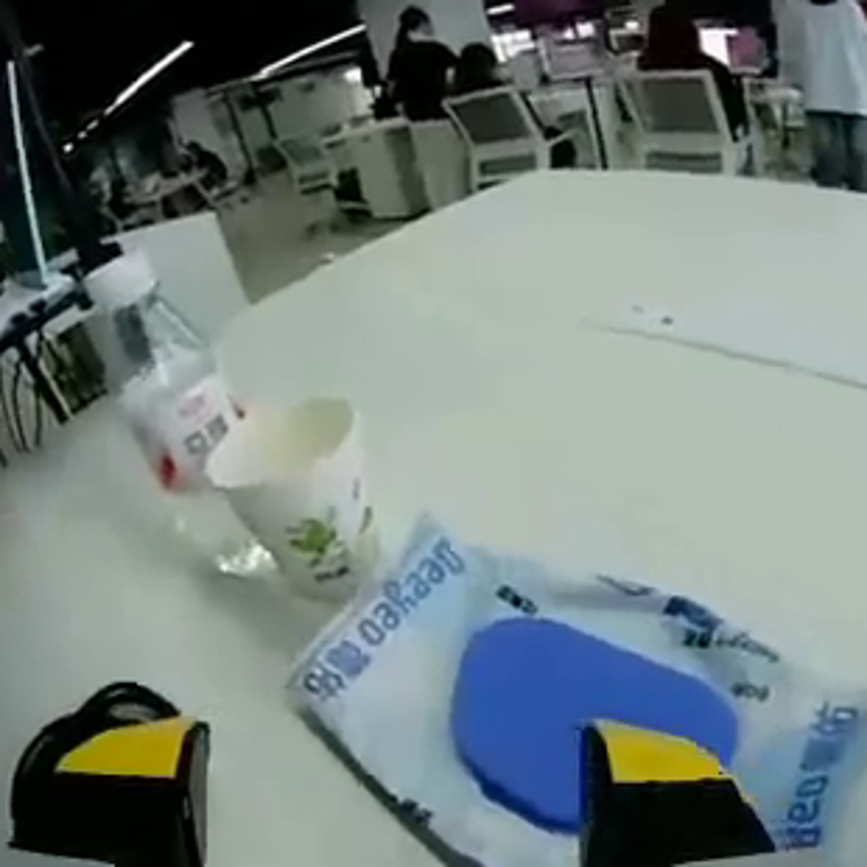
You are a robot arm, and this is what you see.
Question: If a robot correctly reported which side of the paper cup the bottle @ (x=177, y=404) is on, what did it report, left or right?
Answer: left

Question: Scanning the photo from the right edge inward, does the bottle @ (x=177, y=404) show up later than the paper cup?
Answer: yes

